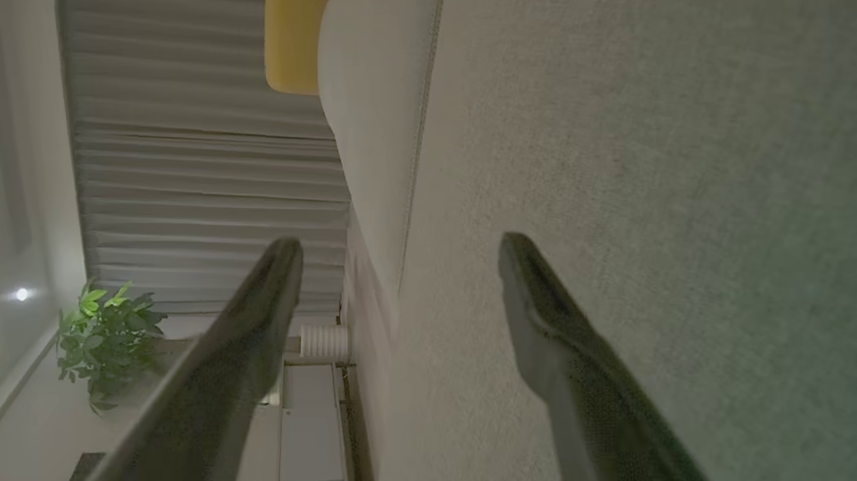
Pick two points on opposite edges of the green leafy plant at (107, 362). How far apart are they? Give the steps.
Physical size ≈ 72.6 cm
Edge pixels: (104, 410), (113, 295)
Size in the image = √((113 - 104)² + (410 - 295)²) = 115 px
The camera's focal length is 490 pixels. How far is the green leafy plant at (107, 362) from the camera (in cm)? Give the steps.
Depth = focal length × physical size / size in the image = 490 × 72.6 / 115 = 309.3 cm
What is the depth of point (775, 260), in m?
0.108
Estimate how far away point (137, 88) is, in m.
3.411
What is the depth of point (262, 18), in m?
3.396
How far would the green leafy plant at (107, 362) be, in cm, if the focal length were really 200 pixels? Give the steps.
Depth = focal length × physical size / size in the image = 200 × 72.6 / 115 = 126.3 cm
